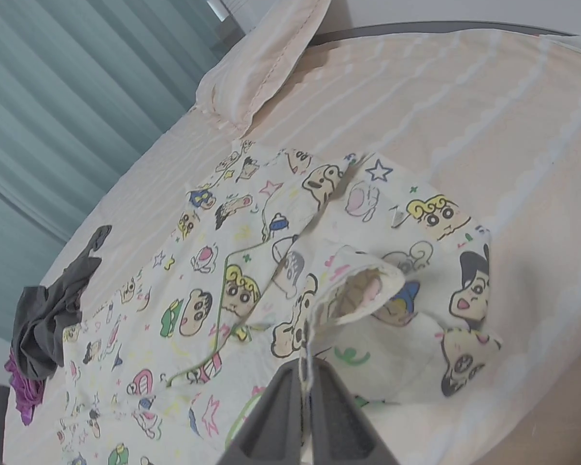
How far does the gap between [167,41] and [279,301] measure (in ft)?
5.555

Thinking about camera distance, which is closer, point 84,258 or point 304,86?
point 304,86

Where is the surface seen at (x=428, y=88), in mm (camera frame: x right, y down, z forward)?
(183, -193, 277)

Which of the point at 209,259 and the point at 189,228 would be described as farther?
the point at 189,228

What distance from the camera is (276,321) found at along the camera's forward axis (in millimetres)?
200

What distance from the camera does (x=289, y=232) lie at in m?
0.235

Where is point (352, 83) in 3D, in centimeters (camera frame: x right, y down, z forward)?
(10.6, -25.7, 38.5)

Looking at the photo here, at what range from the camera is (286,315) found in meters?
0.199

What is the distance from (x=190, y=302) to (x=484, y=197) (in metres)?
0.296

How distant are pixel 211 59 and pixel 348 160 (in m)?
1.631

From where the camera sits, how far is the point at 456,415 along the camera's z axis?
4.03 inches

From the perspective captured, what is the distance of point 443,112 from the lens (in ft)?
0.785

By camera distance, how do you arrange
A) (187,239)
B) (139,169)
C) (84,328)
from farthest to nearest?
(139,169) > (84,328) > (187,239)

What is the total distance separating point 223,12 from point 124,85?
706mm

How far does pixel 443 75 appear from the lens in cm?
27.5

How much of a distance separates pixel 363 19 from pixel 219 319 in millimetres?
655

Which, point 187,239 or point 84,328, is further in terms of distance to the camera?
point 84,328

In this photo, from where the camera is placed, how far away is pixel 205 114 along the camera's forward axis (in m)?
0.763

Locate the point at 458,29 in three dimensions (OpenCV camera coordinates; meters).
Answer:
(0.290, -0.356, 0.303)

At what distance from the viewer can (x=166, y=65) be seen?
1.243 m

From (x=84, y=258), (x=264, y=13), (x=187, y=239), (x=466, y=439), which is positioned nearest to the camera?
(x=466, y=439)

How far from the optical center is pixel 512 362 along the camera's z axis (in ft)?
0.333

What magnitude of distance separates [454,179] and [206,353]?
268mm
